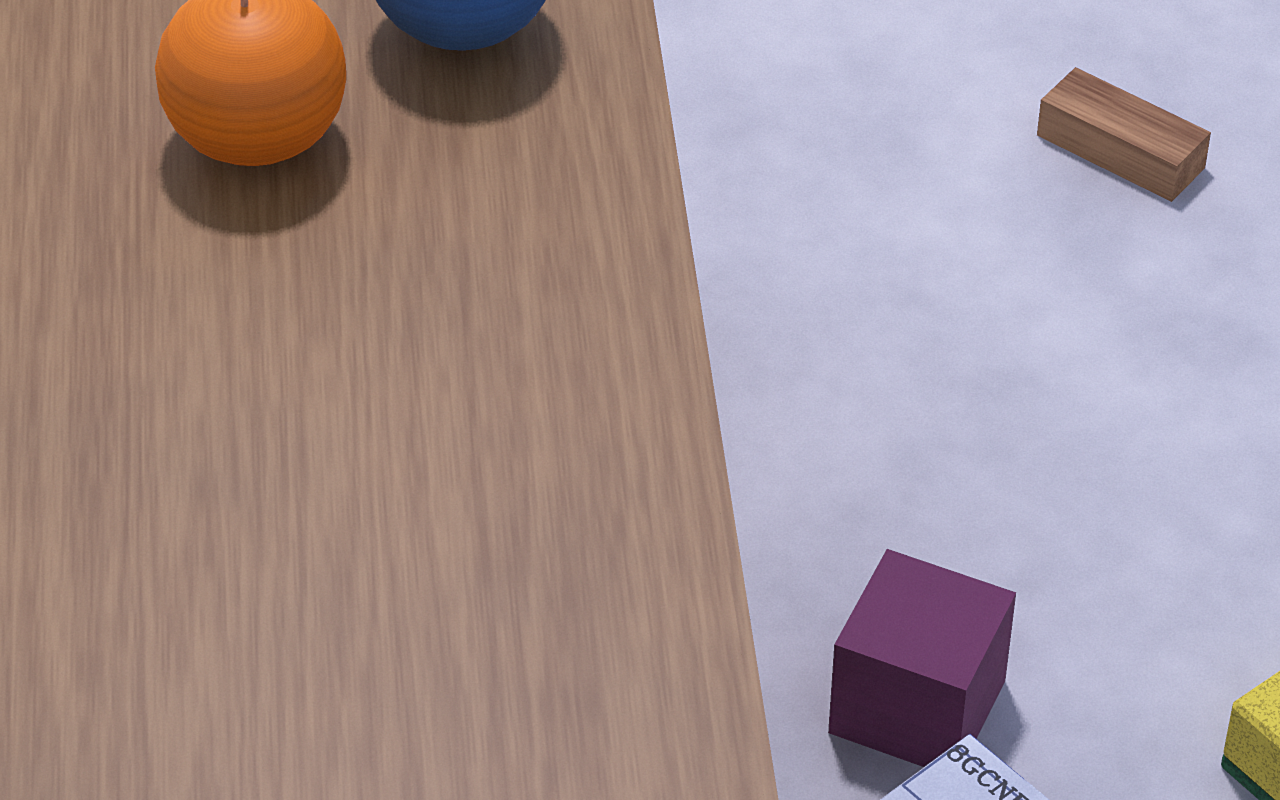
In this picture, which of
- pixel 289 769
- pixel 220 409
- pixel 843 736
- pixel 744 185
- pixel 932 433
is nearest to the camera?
pixel 289 769

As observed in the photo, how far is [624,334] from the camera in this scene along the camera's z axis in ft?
3.700

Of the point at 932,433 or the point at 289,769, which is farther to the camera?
the point at 932,433

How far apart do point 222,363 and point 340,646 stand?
12.2 cm

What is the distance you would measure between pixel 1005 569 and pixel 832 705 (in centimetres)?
10.4

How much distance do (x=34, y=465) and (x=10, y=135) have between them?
15.0cm

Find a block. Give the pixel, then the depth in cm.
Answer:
(1123, 134), 147.1 cm

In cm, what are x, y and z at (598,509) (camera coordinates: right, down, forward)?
(-1.2, 3.3, 107.6)

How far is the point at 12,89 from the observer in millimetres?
1206

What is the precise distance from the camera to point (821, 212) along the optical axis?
1.467m

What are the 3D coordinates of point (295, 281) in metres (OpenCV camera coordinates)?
(-0.109, -0.038, 1.143)

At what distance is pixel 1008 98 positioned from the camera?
1516 mm

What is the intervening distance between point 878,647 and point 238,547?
0.272m

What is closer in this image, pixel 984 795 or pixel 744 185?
pixel 984 795

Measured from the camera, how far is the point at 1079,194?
4.839 ft

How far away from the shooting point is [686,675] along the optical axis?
1032 millimetres

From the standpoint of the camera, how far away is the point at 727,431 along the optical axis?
1.381 meters

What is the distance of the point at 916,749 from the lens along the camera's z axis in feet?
4.147
